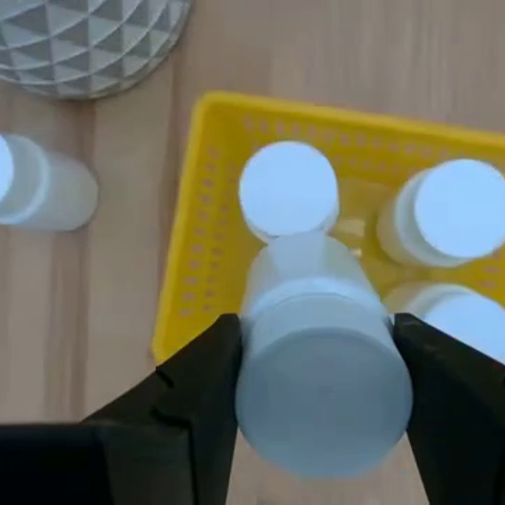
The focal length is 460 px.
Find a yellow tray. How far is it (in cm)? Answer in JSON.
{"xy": [187, 267], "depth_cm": 18.7}
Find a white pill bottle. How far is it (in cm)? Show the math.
Location: (323, 357)
Endpoints: (243, 348), (400, 355)
Span in the image = sqrt((400 - 243)^2 + (355 - 348)^2) = 157 px
Actual span ≈ 2.9 cm
Distance from the camera = focal length * actual span / span in the image = 460 * 2.9 / 157 = 8.5 cm
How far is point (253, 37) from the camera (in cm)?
23.8
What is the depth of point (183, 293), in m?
0.188
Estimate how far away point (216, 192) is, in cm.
20.2
